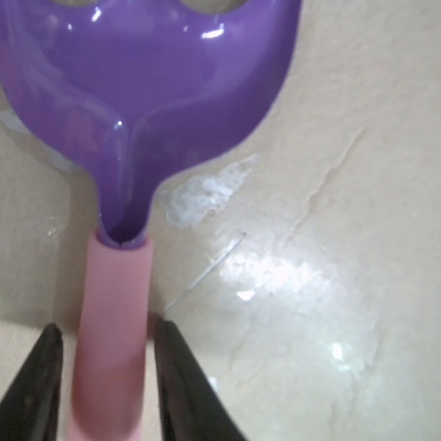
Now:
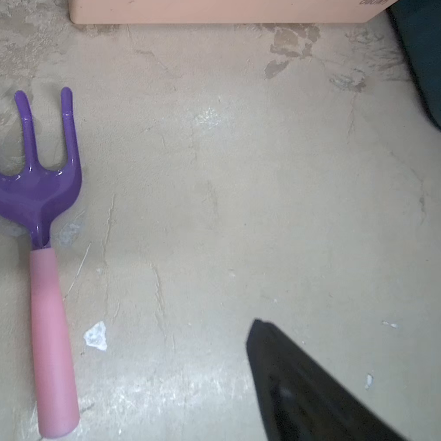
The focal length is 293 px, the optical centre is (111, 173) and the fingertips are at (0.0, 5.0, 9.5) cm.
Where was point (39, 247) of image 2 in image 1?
[115, 245]
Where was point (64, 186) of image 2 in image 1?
[226, 81]
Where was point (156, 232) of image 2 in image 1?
[436, 260]
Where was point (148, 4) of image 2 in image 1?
out of view
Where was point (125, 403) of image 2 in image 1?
out of view
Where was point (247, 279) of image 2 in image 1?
out of view
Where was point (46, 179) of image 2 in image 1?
[171, 39]
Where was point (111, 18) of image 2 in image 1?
out of view
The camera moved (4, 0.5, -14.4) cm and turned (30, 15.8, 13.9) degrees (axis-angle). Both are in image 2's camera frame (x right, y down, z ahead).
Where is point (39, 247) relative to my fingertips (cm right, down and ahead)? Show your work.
In image 1: (115, 245)
Lens distortion: small
With the camera's turn undone = (115, 245) rotated by (-30, -15.8, -13.9) degrees = (66, 467)
Parallax in y = 467 - 247 = 220 px
Pixels from centre = 467 - 173 = 294 px
Depth = (focal length · move down - pixels from centre · move ahead) / parallax = (293 · 0.5 - 294 · (-14.4)) / 220 = (146.5 - (-4233.6)) / 220 = 4380.1 / 220 = 19.9 cm
Right of the camera ≈ -4.9 cm
Down from the camera ≈ 4.7 cm
Offset = (right, down, depth) - fingertips = (-4.9, 4.7, 19.9) - (0.0, 5.0, 9.5) = (-4.9, -0.3, 10.4) cm
Between the fingers? no
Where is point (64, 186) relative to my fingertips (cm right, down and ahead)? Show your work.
In image 1: (226, 81)
Lens distortion: small
With the camera's turn undone = (226, 81) rotated by (-30, -15.8, -13.9) degrees = (132, 225)
Parallax in x = 132 - 64 = 68 px
Pixels from centre = 132 - 111 = 21 px
Depth = (focal length · move right - pixels from centre · move ahead) / parallax = (293 · 4 - 21 · (-14.4)) / 68 = (1172 - (-302.4)) / 68 = 1474.4 / 68 = 21.7 cm
Right of the camera = (x - centre x) · depth / focal length = (64 - 111) · 21.7 / 293 = -3.5 cm
Down from the camera = (y - centre y) · depth / focal length = (186 - 173) · 21.7 / 293 = 1.0 cm
Offset = (right, down, depth) - fingertips = (-3.5, 1.0, 21.7) - (0.0, 5.0, 9.5) = (-3.5, -4.0, 12.2) cm
Between the fingers? no
